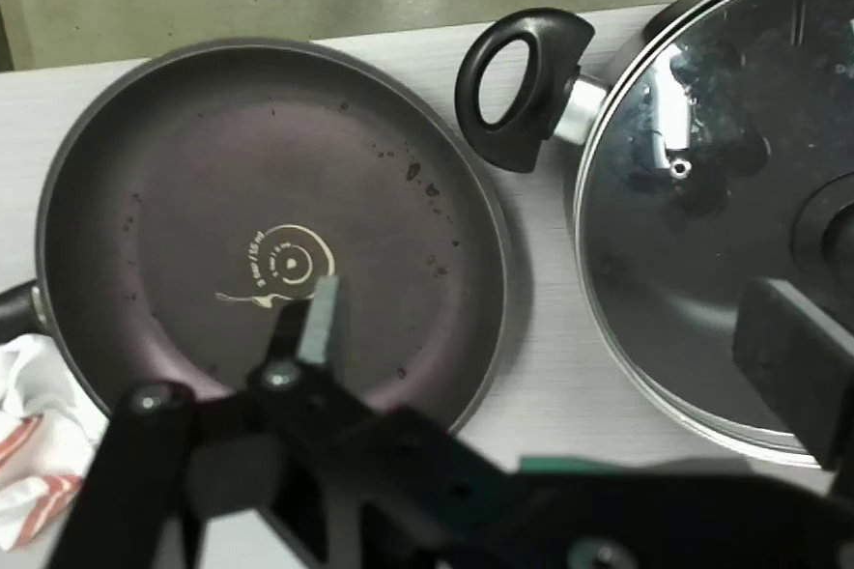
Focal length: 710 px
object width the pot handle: 2.2 in
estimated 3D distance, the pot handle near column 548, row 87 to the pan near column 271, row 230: 9.4 in
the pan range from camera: 19.9 in
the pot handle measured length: 3.1 in
